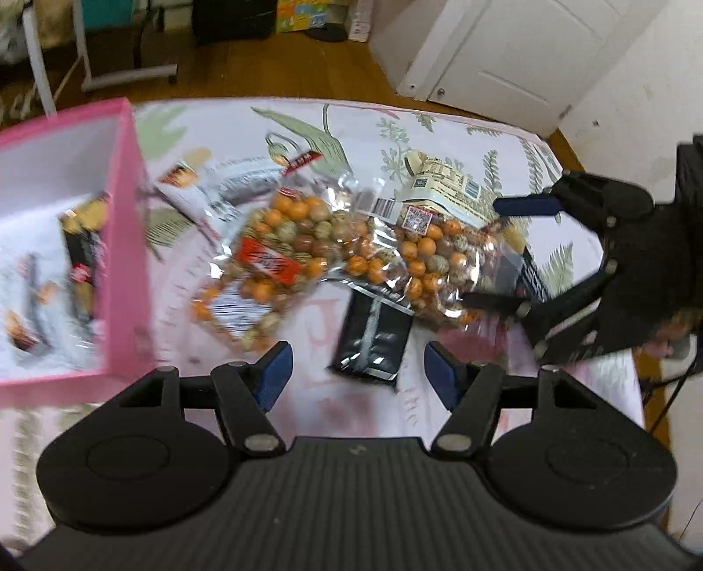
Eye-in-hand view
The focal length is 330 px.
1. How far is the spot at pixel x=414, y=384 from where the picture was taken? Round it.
0.27 m.
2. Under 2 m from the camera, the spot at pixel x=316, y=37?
Yep.
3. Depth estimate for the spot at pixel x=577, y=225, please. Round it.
0.46 m.
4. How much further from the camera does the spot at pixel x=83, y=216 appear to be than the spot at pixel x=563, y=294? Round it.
0.07 m.
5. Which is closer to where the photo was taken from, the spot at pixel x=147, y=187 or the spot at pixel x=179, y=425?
The spot at pixel x=179, y=425.
